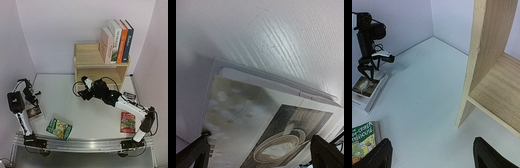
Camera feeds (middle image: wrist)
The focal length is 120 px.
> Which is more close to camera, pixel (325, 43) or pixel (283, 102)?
Pixel (283, 102).
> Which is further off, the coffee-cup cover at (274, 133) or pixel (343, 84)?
Pixel (343, 84).
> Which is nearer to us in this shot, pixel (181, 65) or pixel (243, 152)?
Pixel (181, 65).
